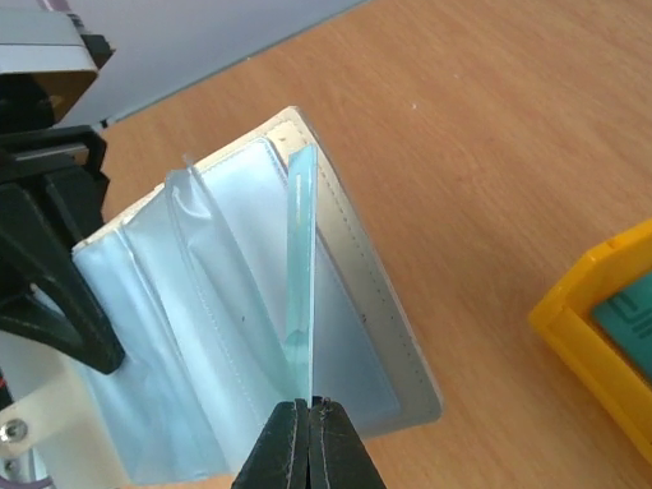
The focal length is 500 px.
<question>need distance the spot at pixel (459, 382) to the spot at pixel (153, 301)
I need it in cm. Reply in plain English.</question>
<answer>Straight-line distance, the spot at pixel (459, 382) to the spot at pixel (153, 301): 26.7 centimeters.</answer>
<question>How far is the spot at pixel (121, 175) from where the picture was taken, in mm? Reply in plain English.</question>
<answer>The camera sees the spot at pixel (121, 175) at a depth of 556 millimeters.</answer>
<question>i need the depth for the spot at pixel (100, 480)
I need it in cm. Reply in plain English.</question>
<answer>The estimated depth of the spot at pixel (100, 480) from the camera is 20.9 centimeters.</answer>
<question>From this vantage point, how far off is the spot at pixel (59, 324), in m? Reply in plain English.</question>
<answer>The camera is separated from the spot at pixel (59, 324) by 0.194 meters.</answer>
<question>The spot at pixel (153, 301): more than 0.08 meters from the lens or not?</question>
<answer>Yes.</answer>
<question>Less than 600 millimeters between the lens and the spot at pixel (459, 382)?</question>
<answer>Yes.</answer>
